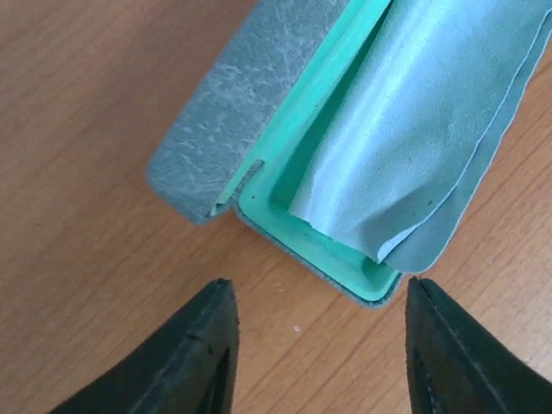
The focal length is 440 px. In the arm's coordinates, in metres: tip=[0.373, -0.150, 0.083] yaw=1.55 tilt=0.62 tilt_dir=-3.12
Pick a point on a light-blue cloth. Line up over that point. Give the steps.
Light-blue cloth: at (430, 90)
Going straight down, the gripper lands at: (326, 279)
Offset right in the image ≈ 0.039 m
Offset up in the image ≈ 0.067 m
Image right, in the arm's axes = (cos(yaw), sin(yaw)) = (cos(1.55), sin(1.55)) = (0.021, 1.000)
Image up, in the arm's axes = (-sin(yaw), cos(yaw)) = (-1.000, 0.021)
Move = offset right × image right + offset up × image up = 0.039 × (0.021, 1.000) + 0.067 × (-1.000, 0.021) = (-0.066, 0.040) m
Goal = tip + move = (0.373, -0.150) + (-0.066, 0.040) = (0.307, -0.110) m
Distance to move = √((-0.066)² + 0.040²) = 0.077 m
Already lined up (within 0.02 m)? 0.077 ≥ 0.02, so no
